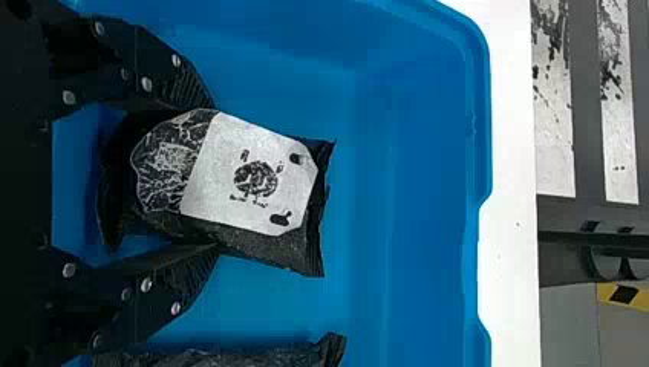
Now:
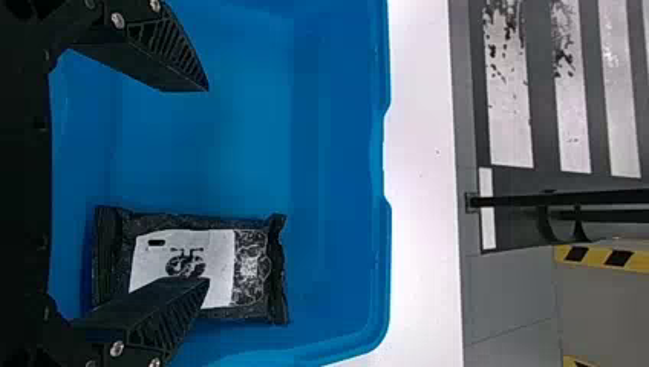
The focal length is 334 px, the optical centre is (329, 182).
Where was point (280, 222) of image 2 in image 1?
[339, 346]
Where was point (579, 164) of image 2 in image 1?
[625, 194]
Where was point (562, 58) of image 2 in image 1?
[609, 80]
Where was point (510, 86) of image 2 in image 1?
[553, 109]
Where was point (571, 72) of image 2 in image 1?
[619, 95]
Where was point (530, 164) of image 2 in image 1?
[572, 193]
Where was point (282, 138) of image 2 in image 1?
[343, 225]
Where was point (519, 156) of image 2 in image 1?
[561, 185]
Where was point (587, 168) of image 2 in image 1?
[634, 199]
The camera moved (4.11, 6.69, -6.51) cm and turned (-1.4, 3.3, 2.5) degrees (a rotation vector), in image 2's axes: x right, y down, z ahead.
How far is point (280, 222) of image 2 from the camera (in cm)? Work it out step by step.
Same point in image 1: (339, 346)
Lens distortion: small
With the camera's turn undone = (339, 346) rotated by (1.4, -3.3, -2.5) degrees = (327, 336)
Shift in y = 336 - 222 = 114 px
Pixels from centre = 336 - 182 = 154 px
Depth = (focal length · move down - pixels from centre · move ahead) / shift = (334 · 6.69 - 154 · (-6.51)) / 114 = (2234.46 - (-1002.54)) / 114 = 3237 / 114 = 28.4 cm
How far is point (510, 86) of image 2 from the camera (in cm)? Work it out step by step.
Same point in image 1: (553, 109)
Lens distortion: small
With the camera's turn undone = (553, 109) rotated by (1.4, -3.3, -2.5) degrees = (524, 94)
Shift in x = 524 - 510 = 14 px
Pixels from centre = 524 - 329 = 195 px
Depth = (focal length · move right - pixels from centre · move ahead) / shift = (334 · 4.11 - 195 · (-6.51)) / 14 = (1372.74 - (-1269.45)) / 14 = 2642.19 / 14 = 188.7 cm
